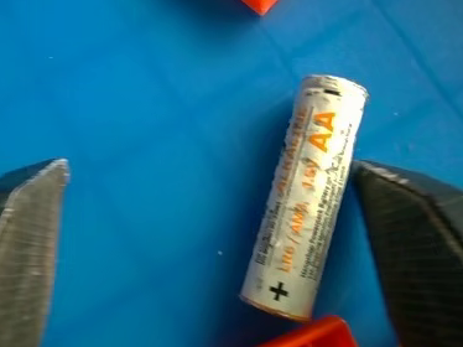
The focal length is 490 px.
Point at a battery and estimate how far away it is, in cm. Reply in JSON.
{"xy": [305, 197], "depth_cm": 9.5}
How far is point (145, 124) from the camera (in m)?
0.115
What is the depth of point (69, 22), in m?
0.123
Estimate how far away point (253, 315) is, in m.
0.103
